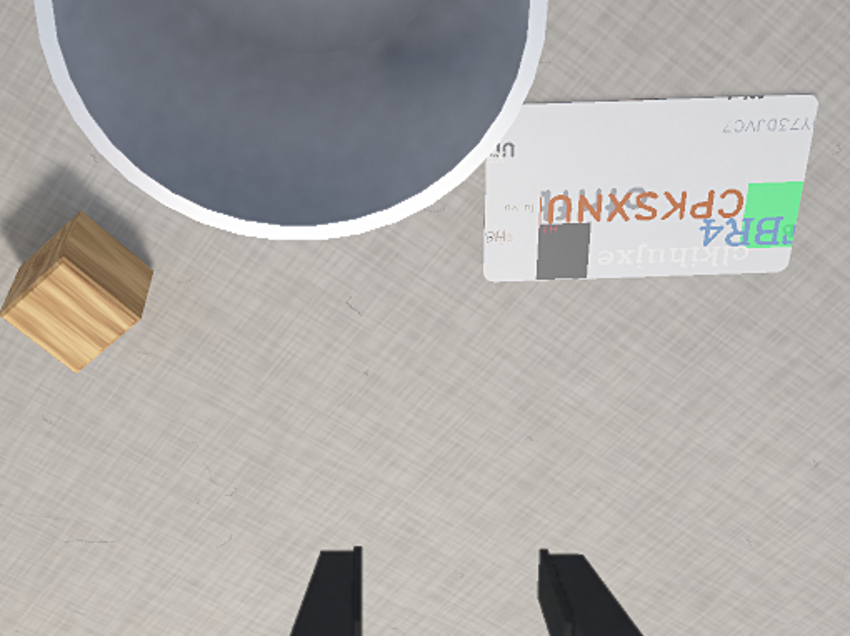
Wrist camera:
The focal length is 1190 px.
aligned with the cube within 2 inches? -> no
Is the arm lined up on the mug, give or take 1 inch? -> no
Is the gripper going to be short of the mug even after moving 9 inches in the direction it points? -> no
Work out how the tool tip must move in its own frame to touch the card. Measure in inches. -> right by 2.7 inches / up by 0.6 inches / forward by 8.1 inches
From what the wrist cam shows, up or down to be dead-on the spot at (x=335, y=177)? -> up
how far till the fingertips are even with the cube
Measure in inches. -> 7.3 inches
